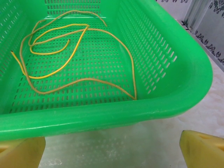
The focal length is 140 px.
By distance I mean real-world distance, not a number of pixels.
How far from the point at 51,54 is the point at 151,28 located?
0.181 metres

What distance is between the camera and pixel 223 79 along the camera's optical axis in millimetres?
248

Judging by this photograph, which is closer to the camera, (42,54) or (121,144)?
(121,144)

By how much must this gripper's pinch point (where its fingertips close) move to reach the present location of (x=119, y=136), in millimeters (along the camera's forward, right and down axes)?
(76, 9, 27)

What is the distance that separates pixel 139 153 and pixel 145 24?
0.581ft

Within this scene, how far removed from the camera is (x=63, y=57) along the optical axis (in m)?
0.255

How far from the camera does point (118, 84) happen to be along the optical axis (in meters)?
0.217

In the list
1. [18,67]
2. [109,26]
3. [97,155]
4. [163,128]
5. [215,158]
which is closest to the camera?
[215,158]

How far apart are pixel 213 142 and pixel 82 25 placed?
0.327 metres

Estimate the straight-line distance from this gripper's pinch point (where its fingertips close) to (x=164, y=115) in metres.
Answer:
0.037

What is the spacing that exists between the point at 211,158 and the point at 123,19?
0.940ft

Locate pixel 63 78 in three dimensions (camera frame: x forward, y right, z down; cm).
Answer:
(21.9, -7.9, -1.0)

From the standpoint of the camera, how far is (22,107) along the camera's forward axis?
0.598ft

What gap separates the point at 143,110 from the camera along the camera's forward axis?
83 millimetres

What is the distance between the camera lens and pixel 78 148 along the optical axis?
157mm

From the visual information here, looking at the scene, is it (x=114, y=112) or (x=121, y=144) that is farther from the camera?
(x=121, y=144)

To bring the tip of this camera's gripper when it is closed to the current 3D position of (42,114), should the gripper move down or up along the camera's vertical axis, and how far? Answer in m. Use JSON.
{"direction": "up", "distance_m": 0.019}

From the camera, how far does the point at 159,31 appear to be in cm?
17.3

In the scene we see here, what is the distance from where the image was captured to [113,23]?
0.339 metres

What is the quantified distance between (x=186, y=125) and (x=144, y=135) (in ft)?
0.198

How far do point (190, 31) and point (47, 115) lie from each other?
484 mm

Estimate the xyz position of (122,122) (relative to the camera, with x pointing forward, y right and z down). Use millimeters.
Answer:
(82, 6, 22)

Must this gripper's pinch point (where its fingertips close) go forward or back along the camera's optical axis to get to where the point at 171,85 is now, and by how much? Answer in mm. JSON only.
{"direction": "forward", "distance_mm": 45}

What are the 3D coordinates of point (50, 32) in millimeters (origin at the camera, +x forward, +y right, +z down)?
(303, -137, -118)

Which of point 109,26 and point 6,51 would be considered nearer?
point 6,51

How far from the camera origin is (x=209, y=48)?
38.1 cm

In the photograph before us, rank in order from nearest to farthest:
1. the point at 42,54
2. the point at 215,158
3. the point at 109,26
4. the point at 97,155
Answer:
1. the point at 215,158
2. the point at 97,155
3. the point at 42,54
4. the point at 109,26
